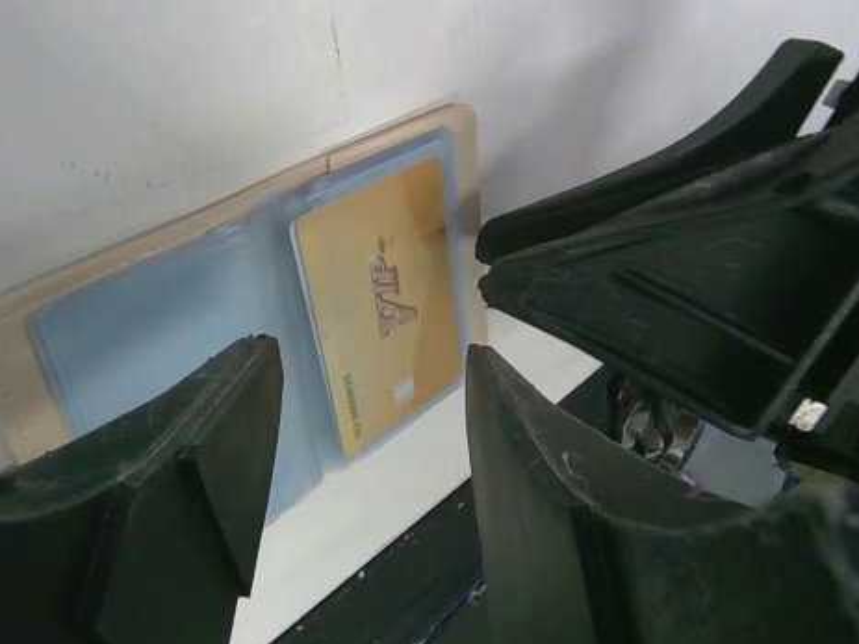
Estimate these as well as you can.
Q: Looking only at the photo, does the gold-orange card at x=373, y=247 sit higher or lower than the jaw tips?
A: Higher
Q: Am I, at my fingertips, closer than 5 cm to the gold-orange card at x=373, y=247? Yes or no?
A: No
